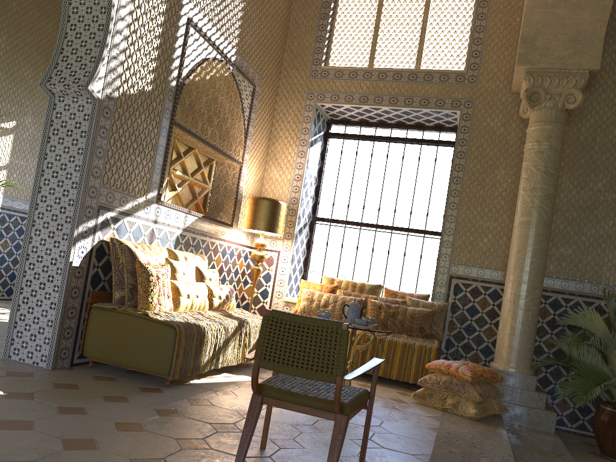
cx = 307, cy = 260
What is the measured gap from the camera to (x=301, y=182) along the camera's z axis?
10.6 meters

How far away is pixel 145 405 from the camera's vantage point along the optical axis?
16.9 feet

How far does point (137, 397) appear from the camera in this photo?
5.41 m

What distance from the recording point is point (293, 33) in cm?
1092

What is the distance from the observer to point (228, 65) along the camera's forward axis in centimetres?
880

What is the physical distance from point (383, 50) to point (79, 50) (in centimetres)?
633

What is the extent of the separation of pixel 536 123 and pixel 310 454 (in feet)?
22.0

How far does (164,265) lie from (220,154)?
3.00m

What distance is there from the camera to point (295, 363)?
3.63 metres

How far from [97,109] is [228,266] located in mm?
4340

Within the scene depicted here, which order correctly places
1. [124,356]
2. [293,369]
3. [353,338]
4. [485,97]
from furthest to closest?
[485,97] > [353,338] > [124,356] > [293,369]

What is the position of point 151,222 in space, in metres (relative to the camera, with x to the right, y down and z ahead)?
(-2.17, -0.53, 7.40)

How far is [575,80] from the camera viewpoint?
8.29m

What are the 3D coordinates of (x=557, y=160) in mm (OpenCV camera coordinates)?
(3979, -1589, 8479)

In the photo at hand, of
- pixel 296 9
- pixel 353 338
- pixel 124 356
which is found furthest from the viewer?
pixel 296 9

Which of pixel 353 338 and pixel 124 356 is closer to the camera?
pixel 124 356

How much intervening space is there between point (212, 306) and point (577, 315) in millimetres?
5430

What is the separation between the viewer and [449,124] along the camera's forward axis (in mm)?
10637

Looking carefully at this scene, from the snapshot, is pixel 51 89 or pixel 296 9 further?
pixel 296 9

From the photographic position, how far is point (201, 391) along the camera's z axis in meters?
6.08

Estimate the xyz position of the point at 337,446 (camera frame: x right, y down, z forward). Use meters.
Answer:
(0.20, 1.26, 3.61)

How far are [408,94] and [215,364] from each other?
6.33 meters

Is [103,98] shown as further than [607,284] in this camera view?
No
